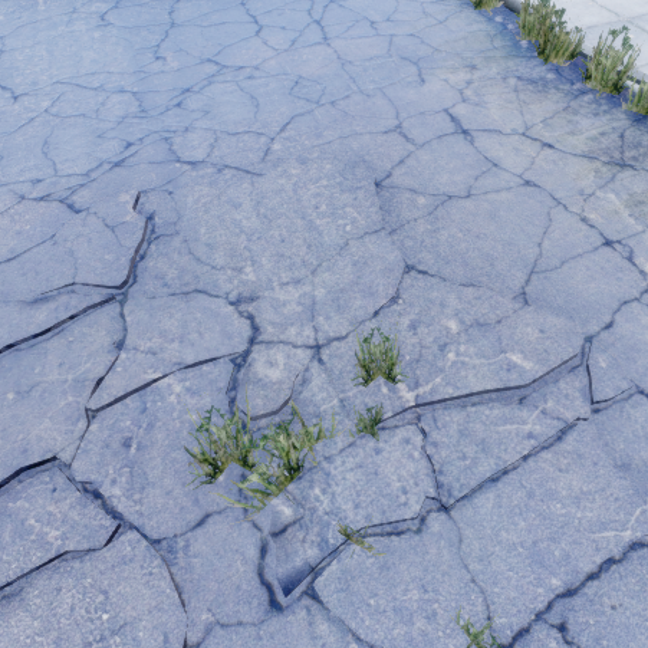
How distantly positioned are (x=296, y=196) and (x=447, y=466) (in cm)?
245

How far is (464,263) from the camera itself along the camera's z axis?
10.8ft

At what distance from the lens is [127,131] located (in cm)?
474

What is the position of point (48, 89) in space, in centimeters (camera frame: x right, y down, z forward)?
(-283, -239, 536)

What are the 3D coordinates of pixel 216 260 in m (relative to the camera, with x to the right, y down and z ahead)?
(-0.77, -0.44, 3.53)

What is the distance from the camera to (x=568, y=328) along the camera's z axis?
2.72 metres

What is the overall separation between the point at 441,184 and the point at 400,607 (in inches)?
125

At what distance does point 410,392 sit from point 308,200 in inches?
73.9

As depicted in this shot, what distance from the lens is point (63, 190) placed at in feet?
13.9

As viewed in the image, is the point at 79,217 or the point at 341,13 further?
the point at 341,13

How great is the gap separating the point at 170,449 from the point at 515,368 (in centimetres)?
202

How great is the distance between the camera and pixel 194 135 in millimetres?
4611

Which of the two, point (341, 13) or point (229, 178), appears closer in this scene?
point (229, 178)

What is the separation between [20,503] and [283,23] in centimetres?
586

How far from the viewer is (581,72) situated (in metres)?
4.83

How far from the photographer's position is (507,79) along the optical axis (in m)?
4.84

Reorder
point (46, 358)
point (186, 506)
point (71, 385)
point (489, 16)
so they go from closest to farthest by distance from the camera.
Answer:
point (186, 506)
point (71, 385)
point (46, 358)
point (489, 16)

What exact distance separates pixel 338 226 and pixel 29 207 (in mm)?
2567

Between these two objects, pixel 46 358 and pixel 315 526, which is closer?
pixel 315 526

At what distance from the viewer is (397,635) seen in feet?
6.21

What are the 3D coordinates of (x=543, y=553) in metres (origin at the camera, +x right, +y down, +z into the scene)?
(1.06, 1.11, 2.02)

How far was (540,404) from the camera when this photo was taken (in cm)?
251

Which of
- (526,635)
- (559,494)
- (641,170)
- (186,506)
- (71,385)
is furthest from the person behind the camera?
(641,170)
